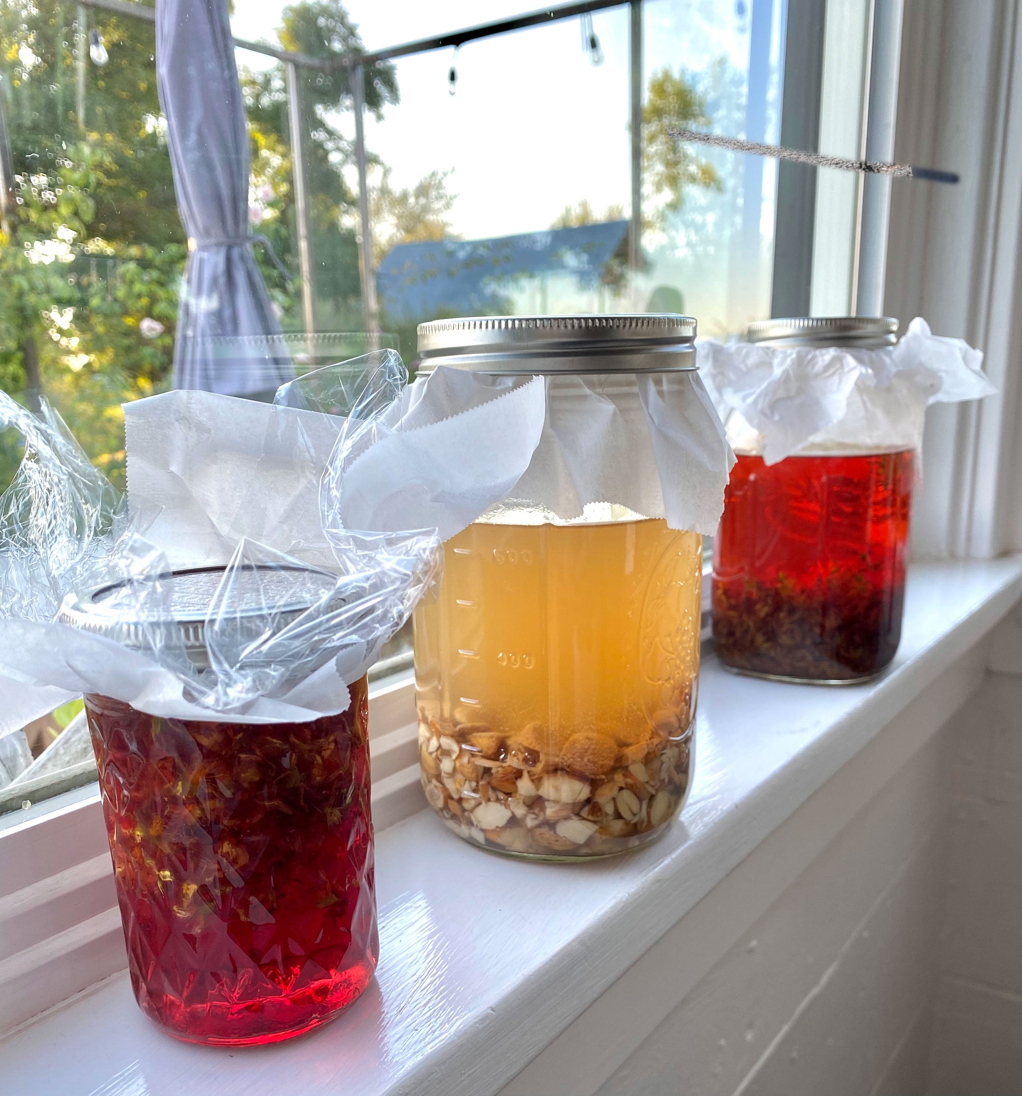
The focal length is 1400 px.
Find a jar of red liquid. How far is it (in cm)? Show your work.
Location: (236, 848)
Edges: (177, 572), (279, 1039)
Span in the image = sqrt((279 - 177)^2 + (1039 - 572)^2) = 478 px
Physical span: about 13.4 cm
Depth = focal length * physical span / span in the image = 1400 * 13.4 / 478 = 39.2 cm
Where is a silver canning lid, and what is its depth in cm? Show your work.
Location: (559, 343)
Edges: (419, 345), (693, 343)
Span in the image = sqrt((693 - 419)^2 + (345 - 343)^2) = 274 px
Physical span: about 8.8 cm
Depth = focal length * physical span / span in the image = 1400 * 8.8 / 274 = 45.0 cm
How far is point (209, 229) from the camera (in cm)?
50.9
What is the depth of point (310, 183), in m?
0.549
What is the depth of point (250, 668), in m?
0.366
